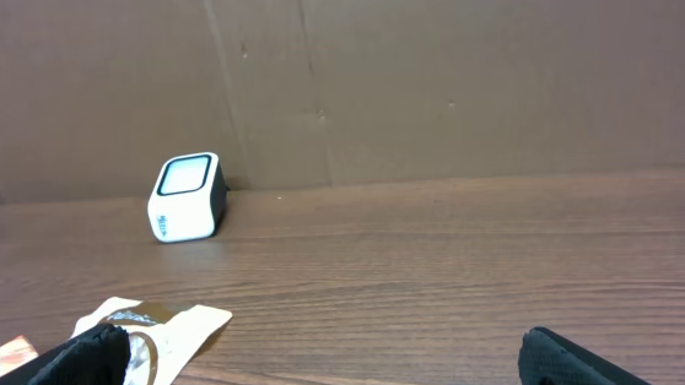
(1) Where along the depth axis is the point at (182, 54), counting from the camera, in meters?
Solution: around 0.617 meters
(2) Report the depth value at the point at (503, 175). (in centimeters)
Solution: around 59.7 centimeters
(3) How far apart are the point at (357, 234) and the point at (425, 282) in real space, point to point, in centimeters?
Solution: around 12.8 centimeters
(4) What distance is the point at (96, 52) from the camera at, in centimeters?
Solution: around 64.8 centimeters
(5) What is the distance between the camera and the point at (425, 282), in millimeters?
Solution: around 399 millimeters
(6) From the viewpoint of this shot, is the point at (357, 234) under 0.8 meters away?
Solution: yes
